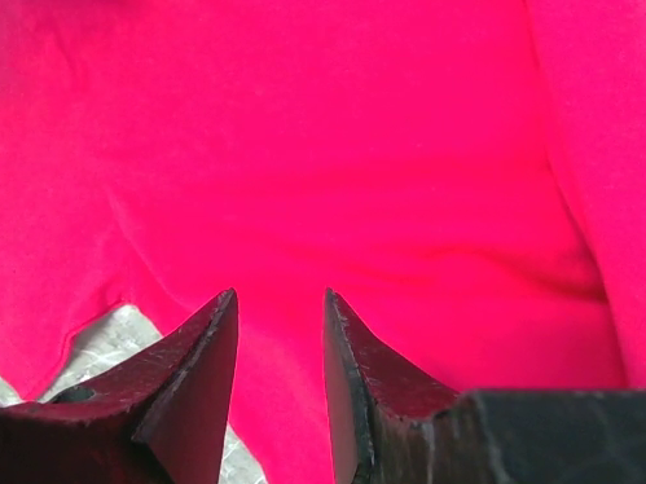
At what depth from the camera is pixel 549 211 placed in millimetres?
236

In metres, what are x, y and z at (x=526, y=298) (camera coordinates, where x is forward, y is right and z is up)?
(0.242, 0.095, -0.026)

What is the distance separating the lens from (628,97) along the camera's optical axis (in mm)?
218

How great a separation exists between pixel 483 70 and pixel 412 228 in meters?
0.079

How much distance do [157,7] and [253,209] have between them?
0.120 metres

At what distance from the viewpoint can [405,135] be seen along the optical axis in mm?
247

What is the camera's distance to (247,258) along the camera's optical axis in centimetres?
26.9

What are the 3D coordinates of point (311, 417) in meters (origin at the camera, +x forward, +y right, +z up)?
(0.267, -0.006, -0.092)

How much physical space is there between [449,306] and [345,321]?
0.474 ft

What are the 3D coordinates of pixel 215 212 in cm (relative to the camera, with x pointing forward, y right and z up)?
(26.9, -5.7, 1.6)

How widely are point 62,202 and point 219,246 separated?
0.104m

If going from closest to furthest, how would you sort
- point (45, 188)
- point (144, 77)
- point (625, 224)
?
point (625, 224) < point (144, 77) < point (45, 188)

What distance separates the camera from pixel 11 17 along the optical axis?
288 millimetres

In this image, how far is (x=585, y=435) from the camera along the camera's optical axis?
0.033 metres

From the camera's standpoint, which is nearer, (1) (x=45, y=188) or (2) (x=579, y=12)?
(2) (x=579, y=12)

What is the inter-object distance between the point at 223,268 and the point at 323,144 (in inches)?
3.32

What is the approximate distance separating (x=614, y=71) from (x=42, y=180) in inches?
11.91

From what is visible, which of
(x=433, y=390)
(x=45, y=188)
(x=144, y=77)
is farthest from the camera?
(x=45, y=188)

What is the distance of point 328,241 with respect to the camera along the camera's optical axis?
25.9cm

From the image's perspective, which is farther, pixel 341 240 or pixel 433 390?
pixel 341 240

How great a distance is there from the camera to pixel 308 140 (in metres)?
0.257

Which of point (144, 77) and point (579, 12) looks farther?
point (144, 77)

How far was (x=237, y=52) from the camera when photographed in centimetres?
26.0
